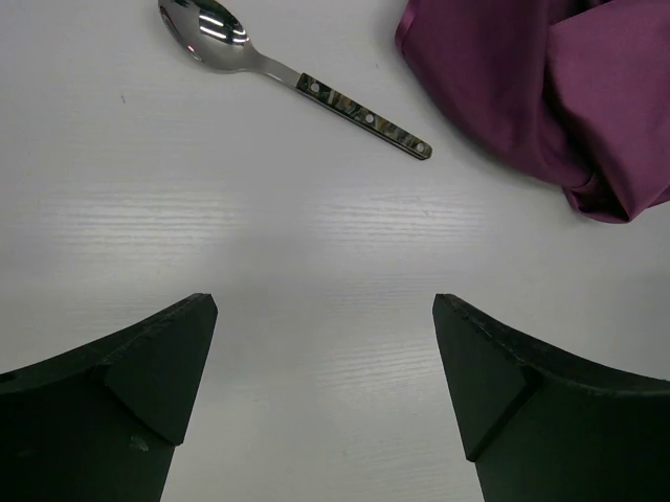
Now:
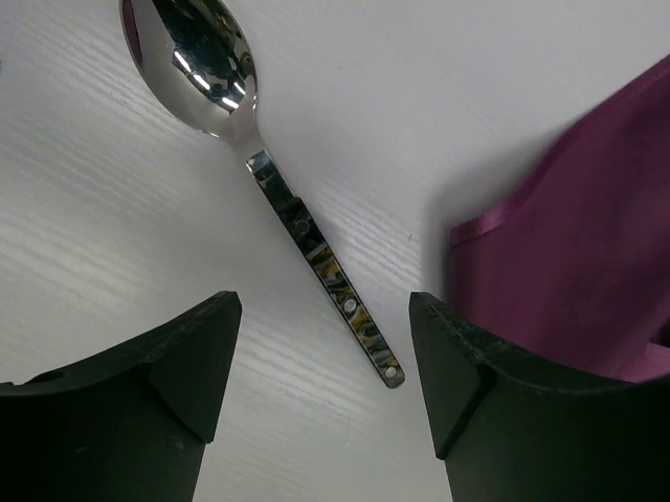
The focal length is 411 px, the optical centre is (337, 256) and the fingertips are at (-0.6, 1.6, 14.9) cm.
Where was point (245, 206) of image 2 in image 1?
[279, 97]
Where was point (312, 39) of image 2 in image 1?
out of view
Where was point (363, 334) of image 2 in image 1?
[388, 132]
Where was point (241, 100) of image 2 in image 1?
[243, 36]
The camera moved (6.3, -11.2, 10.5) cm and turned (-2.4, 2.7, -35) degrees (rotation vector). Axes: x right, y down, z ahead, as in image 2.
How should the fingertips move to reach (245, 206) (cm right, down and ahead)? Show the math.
In image 1: (279, 97)
Lens distortion: small
Without the rotation = (279, 97) rotated by (2.4, -2.7, 35) degrees = (368, 67)
Shift in y = 67 − 206 = -139 px
Pixels from centre = 67 − 256 = -189 px
Depth = (focal length × move down − pixels from centre × move ahead) ÷ shift = (411 × (-11.2) − (-189) × 10.5) ÷ (-139) = (-4603.2 − (-1984.5)) ÷ (-139) = -2618.7 ÷ (-139) = 18.8 cm
Right of the camera = (x − centre x) × depth ÷ focal length = (245 − 337) × 18.8 ÷ 411 = -4.2 cm
Down from the camera = (y − centre y) × depth ÷ focal length = (206 − 256) × 18.8 ÷ 411 = -2.3 cm
From the fingertips = (right, down, depth) − fingertips = (-4.2, -2.3, 18.8) − (-0.6, 1.6, 14.9) = (-3.6, -3.9, 3.9) cm
Between the fingers? no
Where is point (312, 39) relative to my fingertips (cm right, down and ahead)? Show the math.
In image 1: out of view, so can't triangulate
Depth ≈ 17.2 cm
Right of the camera = (x − centre x) × depth ÷ focal length = (312 − 337) × 17.2 ÷ 411 = -1.0 cm
Down from the camera = (y − centre y) × depth ÷ focal length = (39 − 256) × 17.2 ÷ 411 = -9.1 cm
From the fingertips = (right, down, depth) − fingertips = (-1.0, -9.1, 17.2) − (-0.6, 1.6, 14.9) = (-0.4, -10.7, 2.3) cm
Between the fingers? no
